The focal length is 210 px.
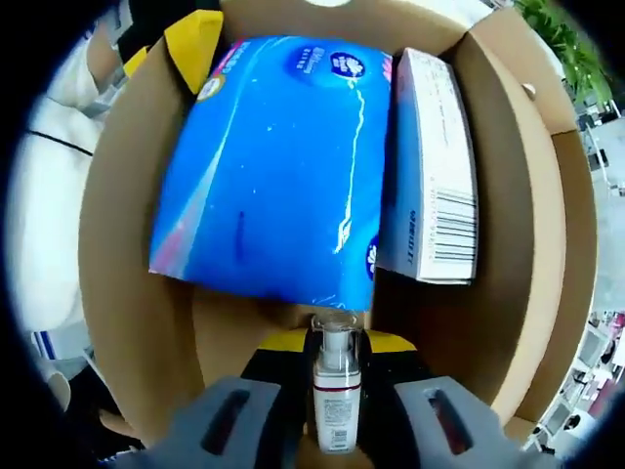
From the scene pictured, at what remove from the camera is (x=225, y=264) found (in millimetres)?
64

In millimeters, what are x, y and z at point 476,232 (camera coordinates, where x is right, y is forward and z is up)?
(56, 64, 2)

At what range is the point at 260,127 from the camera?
0.216 feet

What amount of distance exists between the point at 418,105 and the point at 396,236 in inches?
2.25

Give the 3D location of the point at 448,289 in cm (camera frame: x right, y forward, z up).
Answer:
(5.6, 8.2, -2.4)

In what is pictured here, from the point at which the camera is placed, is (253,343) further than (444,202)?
Yes

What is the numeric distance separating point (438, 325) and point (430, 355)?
1.8 cm

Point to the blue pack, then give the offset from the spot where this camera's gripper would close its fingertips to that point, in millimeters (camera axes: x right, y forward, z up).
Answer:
(273, 166), offset (-30, -61, 80)

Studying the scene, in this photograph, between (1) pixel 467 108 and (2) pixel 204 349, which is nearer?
(1) pixel 467 108

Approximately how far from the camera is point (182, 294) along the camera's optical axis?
4.06 inches

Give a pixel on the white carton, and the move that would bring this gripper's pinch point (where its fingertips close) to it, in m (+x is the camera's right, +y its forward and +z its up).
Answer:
(430, 166), offset (0.025, -0.063, 0.081)

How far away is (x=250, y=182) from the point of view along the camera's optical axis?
6.5 centimetres

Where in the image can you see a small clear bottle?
(335, 392)

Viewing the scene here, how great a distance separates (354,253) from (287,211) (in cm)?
2.7

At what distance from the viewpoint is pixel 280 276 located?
2.61 inches

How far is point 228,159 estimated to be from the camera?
65mm

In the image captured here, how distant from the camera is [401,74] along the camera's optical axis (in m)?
0.076

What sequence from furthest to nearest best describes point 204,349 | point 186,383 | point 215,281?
point 204,349 > point 186,383 > point 215,281

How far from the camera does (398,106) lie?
81 millimetres

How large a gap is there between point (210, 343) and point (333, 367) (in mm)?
90
